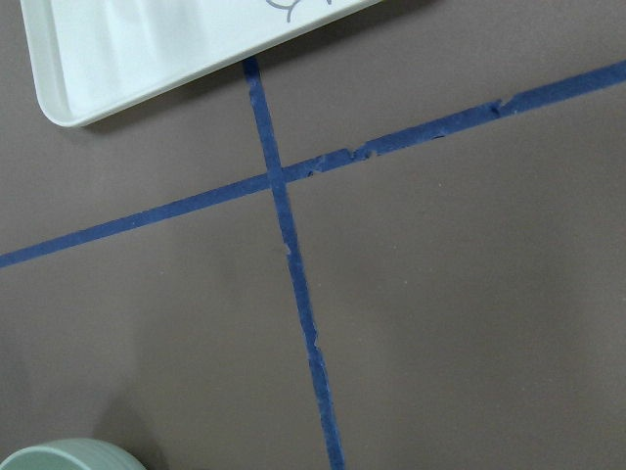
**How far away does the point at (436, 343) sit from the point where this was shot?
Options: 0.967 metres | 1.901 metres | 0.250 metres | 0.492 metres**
0.250 metres

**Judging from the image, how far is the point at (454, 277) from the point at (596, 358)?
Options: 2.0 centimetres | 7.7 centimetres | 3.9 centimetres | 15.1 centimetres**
7.7 centimetres

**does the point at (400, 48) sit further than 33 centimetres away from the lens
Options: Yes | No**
No

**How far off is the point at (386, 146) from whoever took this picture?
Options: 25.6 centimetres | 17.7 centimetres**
25.6 centimetres

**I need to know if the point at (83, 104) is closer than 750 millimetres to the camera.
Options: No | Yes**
Yes

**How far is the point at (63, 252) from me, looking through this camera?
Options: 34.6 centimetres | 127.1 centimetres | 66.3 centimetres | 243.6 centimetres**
34.6 centimetres

